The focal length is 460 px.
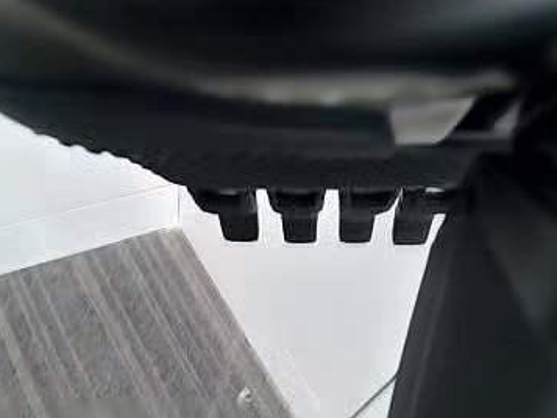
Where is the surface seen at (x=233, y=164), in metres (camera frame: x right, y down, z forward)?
(-0.007, -0.007, 0.081)

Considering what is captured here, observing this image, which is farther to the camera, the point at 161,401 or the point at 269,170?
the point at 161,401

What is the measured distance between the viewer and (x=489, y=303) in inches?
2.00

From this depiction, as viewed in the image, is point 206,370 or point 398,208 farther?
point 206,370

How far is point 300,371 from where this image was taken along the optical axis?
553mm

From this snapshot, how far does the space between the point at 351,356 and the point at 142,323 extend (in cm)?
34.3

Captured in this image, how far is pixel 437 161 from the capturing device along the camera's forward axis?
6.8 centimetres

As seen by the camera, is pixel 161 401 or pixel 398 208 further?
pixel 161 401

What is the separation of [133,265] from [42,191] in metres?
0.167

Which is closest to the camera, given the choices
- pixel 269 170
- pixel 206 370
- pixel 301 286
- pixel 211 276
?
pixel 269 170

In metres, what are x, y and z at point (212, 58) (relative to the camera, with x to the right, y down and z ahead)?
(-0.008, -0.018, 0.063)

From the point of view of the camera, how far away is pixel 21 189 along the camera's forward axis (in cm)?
58.5

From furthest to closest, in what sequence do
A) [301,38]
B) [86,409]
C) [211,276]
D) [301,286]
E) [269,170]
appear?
[211,276] → [86,409] → [301,286] → [269,170] → [301,38]

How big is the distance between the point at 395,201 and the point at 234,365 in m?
0.580

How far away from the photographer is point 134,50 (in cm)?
6.4

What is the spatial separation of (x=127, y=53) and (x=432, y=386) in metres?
0.057

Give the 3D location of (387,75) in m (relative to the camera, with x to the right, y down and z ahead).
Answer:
(0.014, -0.016, 0.060)

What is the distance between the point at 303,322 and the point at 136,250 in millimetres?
338

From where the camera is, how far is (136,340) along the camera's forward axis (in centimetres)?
63.9

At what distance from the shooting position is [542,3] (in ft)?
0.170

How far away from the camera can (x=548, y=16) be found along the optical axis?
0.173 feet

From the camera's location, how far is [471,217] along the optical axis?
0.056 metres

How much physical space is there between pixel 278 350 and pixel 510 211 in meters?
0.575
